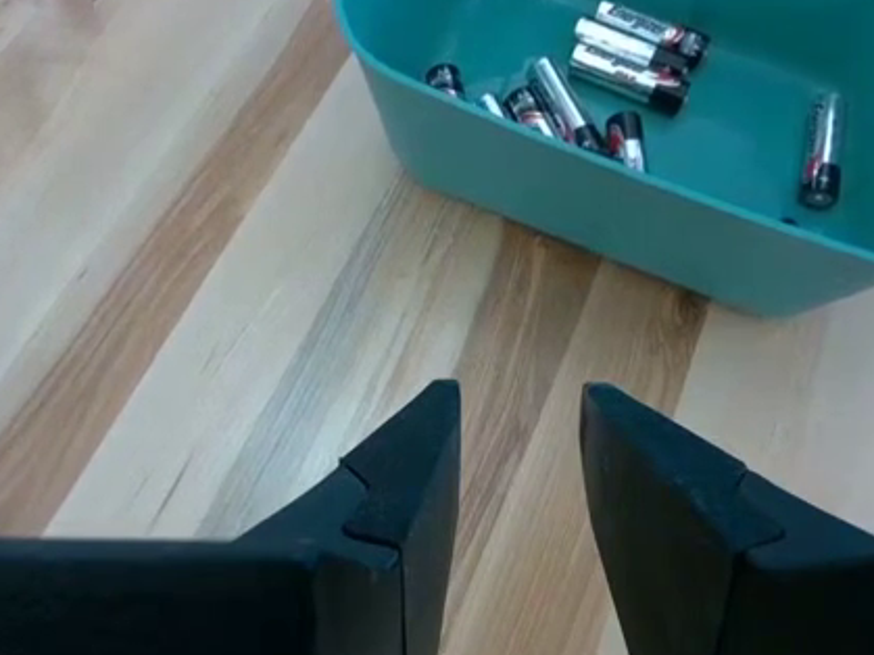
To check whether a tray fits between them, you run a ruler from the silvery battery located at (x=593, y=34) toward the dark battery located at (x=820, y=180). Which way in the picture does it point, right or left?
right
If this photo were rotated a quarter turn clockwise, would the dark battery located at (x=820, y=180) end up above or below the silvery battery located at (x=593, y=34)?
below
